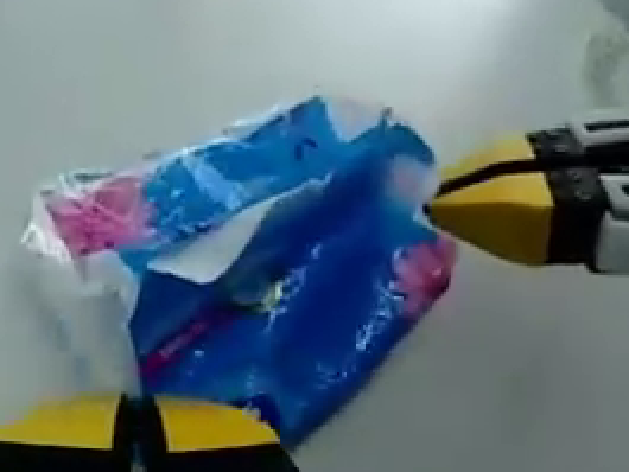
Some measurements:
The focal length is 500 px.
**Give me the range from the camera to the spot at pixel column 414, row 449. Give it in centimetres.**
18.6 centimetres

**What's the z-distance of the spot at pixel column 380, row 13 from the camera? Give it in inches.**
13.4 inches

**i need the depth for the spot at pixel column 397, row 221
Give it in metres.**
0.185 metres

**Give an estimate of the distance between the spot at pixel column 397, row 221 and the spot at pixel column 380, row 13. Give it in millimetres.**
219 millimetres

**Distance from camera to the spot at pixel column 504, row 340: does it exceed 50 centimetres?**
no

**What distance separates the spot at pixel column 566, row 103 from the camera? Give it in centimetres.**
40.5 centimetres

